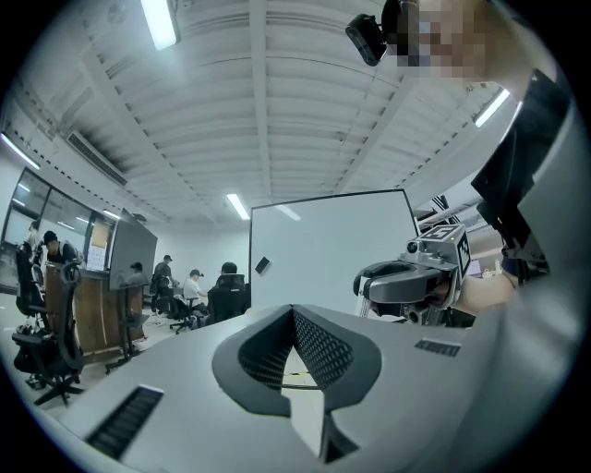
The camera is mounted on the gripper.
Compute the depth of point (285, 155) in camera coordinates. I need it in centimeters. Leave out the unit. 207
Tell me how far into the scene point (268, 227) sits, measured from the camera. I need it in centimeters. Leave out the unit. 101
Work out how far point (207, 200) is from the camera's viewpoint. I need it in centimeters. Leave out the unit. 319
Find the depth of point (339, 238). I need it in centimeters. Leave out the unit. 89
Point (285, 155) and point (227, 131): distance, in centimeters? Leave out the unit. 94
